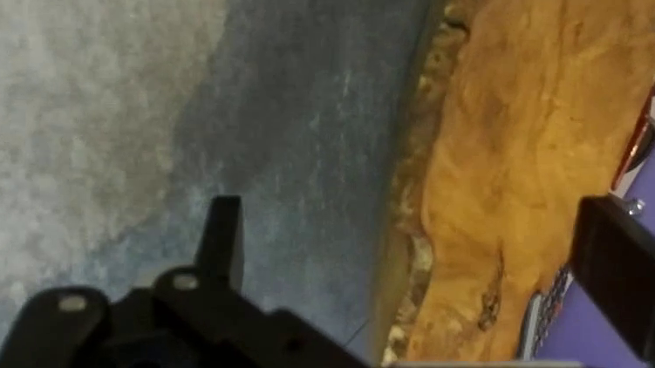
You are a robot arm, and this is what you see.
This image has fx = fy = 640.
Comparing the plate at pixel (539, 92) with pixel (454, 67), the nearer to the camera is pixel (454, 67).
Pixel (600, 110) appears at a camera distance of 33.6 cm.
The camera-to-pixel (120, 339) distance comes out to 11.0 cm.
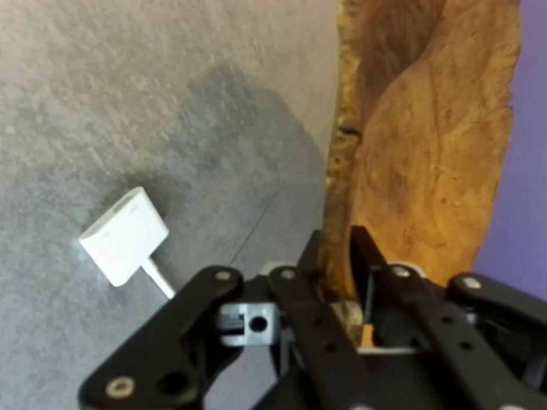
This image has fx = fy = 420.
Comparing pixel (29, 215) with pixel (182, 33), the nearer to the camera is pixel (29, 215).
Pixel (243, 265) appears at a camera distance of 25.7 cm.
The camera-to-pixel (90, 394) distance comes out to 7.9 cm.
